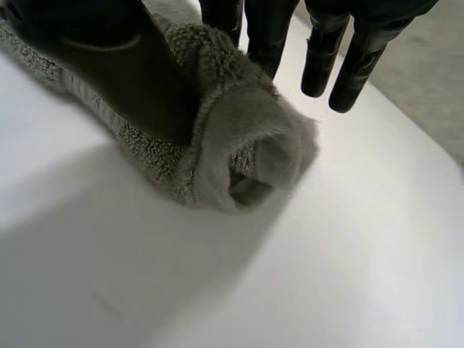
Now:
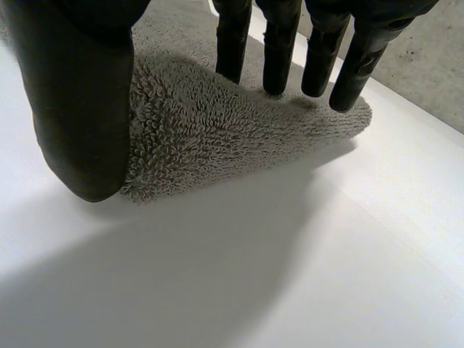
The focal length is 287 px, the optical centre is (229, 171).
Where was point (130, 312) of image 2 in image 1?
out of view
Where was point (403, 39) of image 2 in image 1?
out of view
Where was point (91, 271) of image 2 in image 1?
out of view
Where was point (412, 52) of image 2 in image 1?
out of view
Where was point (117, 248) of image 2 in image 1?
out of view
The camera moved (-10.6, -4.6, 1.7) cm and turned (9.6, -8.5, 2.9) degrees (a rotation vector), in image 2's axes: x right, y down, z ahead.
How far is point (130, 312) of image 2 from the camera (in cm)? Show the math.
Same point in image 1: out of view, so can't triangulate
Estimated depth ~ 18.7 cm
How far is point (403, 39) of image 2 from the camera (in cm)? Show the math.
Same point in image 1: out of view, so can't triangulate
Estimated depth ~ 58.1 cm
